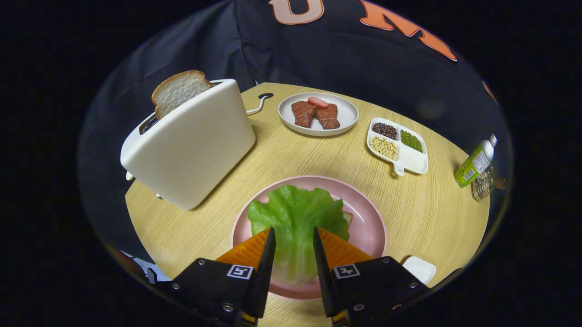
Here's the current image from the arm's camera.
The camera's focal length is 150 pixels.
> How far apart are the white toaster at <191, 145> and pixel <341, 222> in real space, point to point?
0.22 meters
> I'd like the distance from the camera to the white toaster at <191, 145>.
0.16 meters
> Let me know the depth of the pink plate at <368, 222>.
0.18 meters
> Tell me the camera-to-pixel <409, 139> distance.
0.29 meters
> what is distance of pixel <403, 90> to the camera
0.37 meters
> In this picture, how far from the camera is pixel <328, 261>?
0.08 meters
